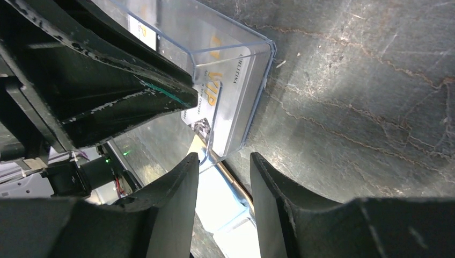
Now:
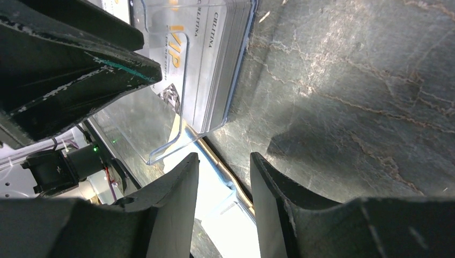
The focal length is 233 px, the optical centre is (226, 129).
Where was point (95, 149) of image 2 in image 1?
[107, 161]
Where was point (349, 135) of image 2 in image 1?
[352, 166]
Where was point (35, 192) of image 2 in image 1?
hidden
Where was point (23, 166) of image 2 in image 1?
[42, 175]
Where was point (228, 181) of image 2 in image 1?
[242, 199]
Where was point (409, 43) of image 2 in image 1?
[400, 99]
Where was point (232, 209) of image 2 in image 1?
[245, 225]
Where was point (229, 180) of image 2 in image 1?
[243, 197]
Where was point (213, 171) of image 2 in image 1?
[229, 189]
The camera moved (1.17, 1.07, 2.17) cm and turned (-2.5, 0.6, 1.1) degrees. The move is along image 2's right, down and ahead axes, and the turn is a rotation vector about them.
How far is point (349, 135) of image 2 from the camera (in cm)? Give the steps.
Match in image 1: (352, 166)
Lens distortion: small
With the camera's turn undone = (352, 166) rotated by (2.5, -0.6, -1.1) degrees = (349, 153)
Disparity in y = 153 - 135 = 18 px
Pixels from centre = 153 - 129 = 24 px
Depth = (focal length × move down - pixels from centre × move ahead) / disparity = (233 × 1.07 - 24 × 2.17) / 18 = (249.31 - 52.08) / 18 = 197.23 / 18 = 11.0 cm
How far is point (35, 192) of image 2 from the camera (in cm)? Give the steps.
Match in image 1: hidden, so can't triangulate
Estimated depth ≈ 40.2 cm
